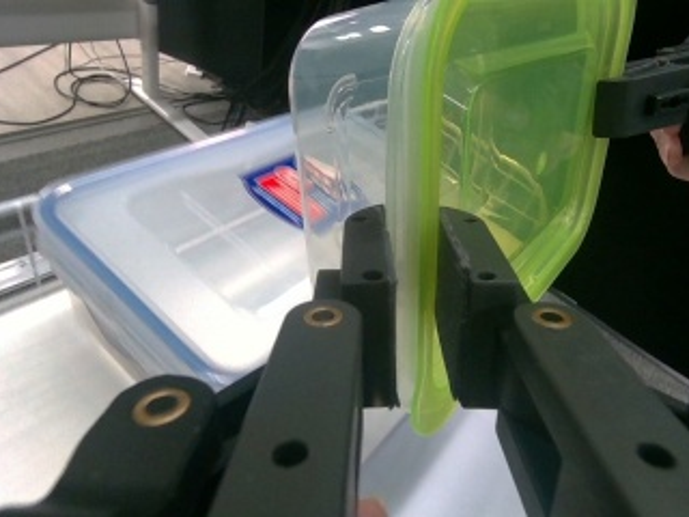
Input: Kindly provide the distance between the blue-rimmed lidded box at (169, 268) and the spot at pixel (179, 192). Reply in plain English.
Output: My estimate is 45 mm.
